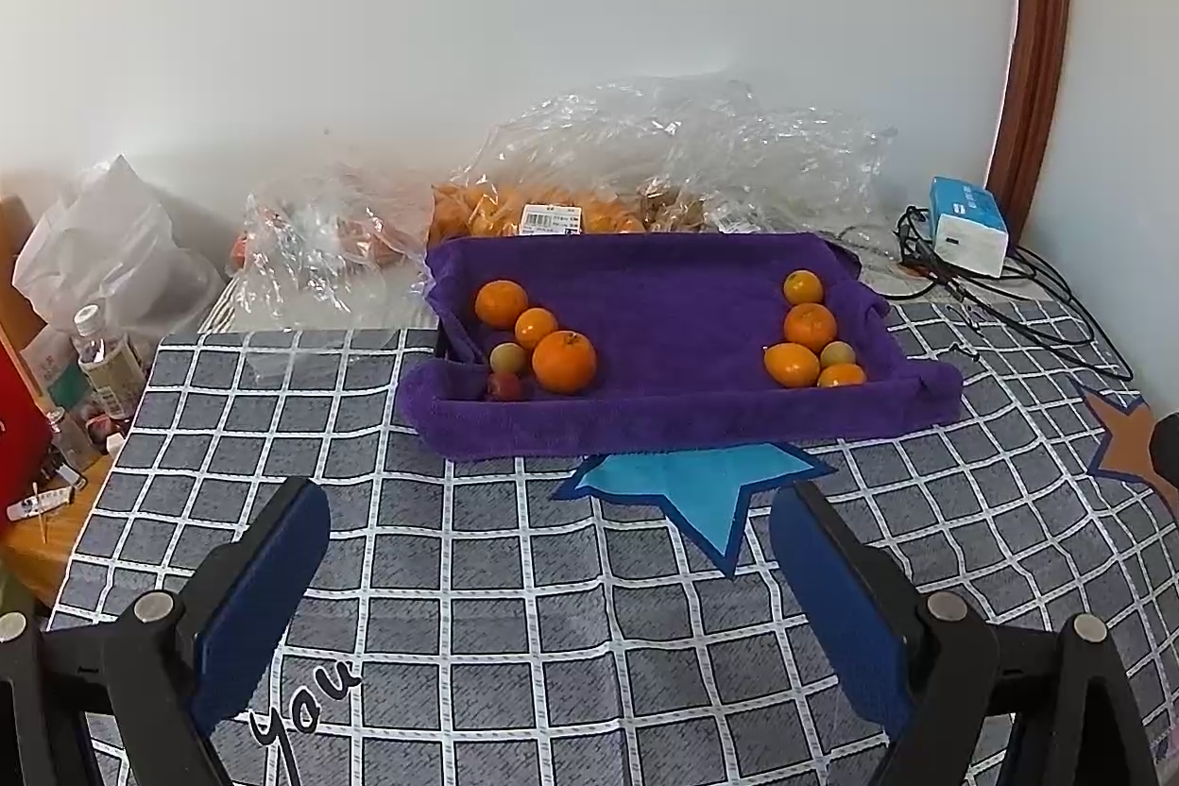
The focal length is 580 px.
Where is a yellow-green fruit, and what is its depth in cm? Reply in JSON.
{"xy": [509, 356], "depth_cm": 39.1}
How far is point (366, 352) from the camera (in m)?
0.420
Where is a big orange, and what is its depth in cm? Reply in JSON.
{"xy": [567, 356], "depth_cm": 37.2}
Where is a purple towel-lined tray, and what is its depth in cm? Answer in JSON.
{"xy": [682, 318], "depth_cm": 45.3}
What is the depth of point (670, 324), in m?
0.445
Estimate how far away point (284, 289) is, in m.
0.442
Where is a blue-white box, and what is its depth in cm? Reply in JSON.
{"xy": [971, 237], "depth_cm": 50.5}
